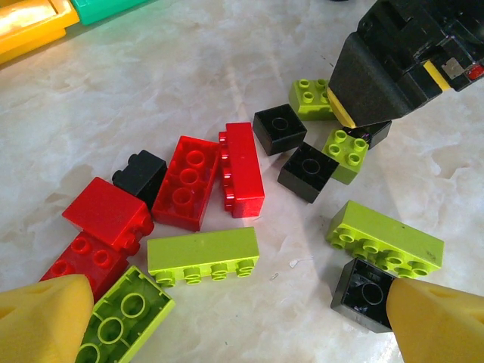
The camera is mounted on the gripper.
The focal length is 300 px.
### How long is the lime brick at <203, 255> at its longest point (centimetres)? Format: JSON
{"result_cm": 6.3}

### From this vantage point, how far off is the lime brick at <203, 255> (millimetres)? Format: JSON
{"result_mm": 170}

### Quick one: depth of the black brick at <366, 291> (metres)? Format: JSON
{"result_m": 0.177}

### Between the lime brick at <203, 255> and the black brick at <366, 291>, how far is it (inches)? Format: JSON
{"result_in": 3.9}

